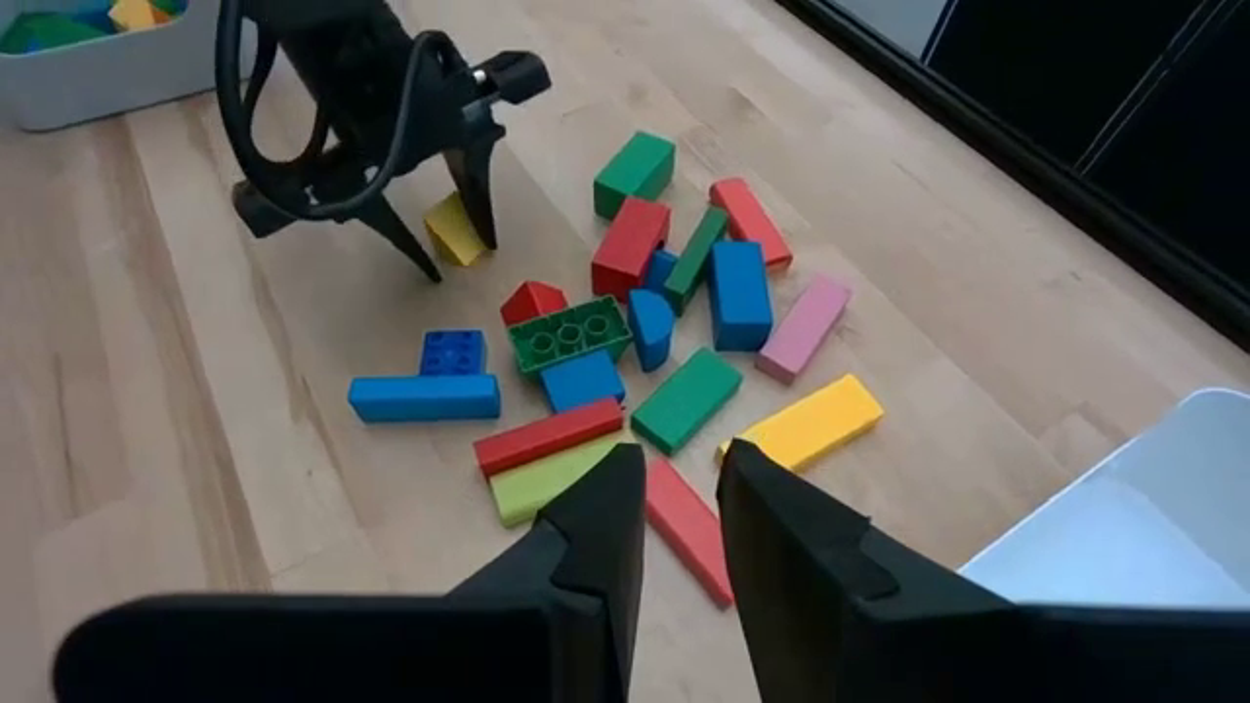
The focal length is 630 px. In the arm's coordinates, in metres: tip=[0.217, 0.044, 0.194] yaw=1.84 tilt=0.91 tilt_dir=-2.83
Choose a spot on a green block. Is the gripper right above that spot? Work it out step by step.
Green block: pixel (688, 399)
Spot straight below the gripper: (673, 635)
Offset right in the picture ≈ 0.012 m
Offset up in the picture ≈ 0.117 m
Picture right, in the arm's axes = (cos(yaw), sin(yaw)) = (cos(1.84), sin(1.84)) = (-0.266, 0.964)
Picture up, in the arm's axes = (-sin(yaw), cos(yaw)) = (-0.964, -0.266)
Move = offset right · picture right + offset up · picture up = 0.012 · (-0.266, 0.964) + 0.117 · (-0.964, -0.266) = (-0.116, -0.020) m
Target = tip + move = (0.217, 0.044) + (-0.116, -0.020) = (0.101, 0.024) m
Distance to move = √((-0.116)² + (-0.020)²) = 0.118 m
Lined up (within 0.02 m)? 0.118 ≥ 0.02, so no
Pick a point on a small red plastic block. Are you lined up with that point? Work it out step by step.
Small red plastic block: pixel (504, 450)
Spot straight below the gripper: (673, 635)
Offset right in the picture ≈ -0.081 m
Offset up in the picture ≈ 0.082 m
Picture right, in the arm's axes = (cos(yaw), sin(yaw)) = (cos(1.84), sin(1.84)) = (-0.266, 0.964)
Picture up, in the arm's axes = (-sin(yaw), cos(yaw)) = (-0.964, -0.266)
Move = offset right · picture right + offset up · picture up = -0.081 · (-0.266, 0.964) + 0.082 · (-0.964, -0.266) = (-0.058, -0.100) m
Target = tip + move = (0.217, 0.044) + (-0.058, -0.100) = (0.159, -0.056) m
Distance to move = √((-0.058)² + (-0.100)²) = 0.116 m
Lined up (within 0.02 m)? 0.116 ≥ 0.02, so no
